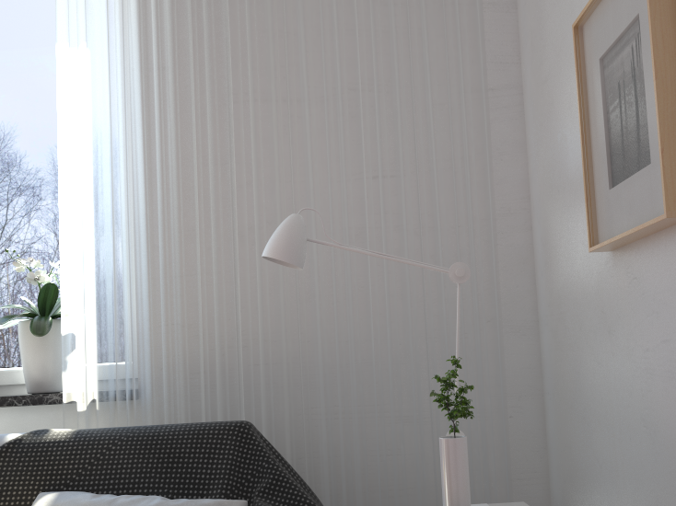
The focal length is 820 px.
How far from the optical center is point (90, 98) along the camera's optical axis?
2453 millimetres

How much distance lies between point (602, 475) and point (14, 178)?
6.76ft

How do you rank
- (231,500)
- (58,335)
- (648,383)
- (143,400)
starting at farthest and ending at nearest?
(58,335) > (143,400) > (231,500) > (648,383)

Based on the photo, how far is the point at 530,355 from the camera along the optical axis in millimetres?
2441

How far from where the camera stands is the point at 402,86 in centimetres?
249

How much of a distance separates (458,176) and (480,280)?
32 cm

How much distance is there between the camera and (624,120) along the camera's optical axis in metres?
1.57

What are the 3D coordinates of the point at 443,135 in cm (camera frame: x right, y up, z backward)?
(32, 35, -245)

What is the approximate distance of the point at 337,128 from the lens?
244 centimetres

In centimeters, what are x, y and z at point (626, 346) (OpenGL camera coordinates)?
(62, -20, -171)

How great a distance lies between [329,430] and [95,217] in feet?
3.00

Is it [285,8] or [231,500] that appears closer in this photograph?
[231,500]

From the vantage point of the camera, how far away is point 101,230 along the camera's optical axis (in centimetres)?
241

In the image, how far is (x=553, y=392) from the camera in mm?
2317

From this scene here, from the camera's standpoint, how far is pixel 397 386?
2371 millimetres

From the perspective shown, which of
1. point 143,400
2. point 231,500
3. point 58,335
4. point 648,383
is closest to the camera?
point 648,383

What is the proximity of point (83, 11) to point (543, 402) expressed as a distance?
71.3 inches

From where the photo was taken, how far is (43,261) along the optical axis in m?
2.73

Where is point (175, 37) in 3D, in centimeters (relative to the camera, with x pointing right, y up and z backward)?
(-48, 64, -250)

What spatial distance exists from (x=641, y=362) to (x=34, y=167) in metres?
2.05

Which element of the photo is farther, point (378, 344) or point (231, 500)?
point (378, 344)

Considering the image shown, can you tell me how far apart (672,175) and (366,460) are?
129 centimetres

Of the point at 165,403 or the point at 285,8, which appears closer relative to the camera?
the point at 165,403
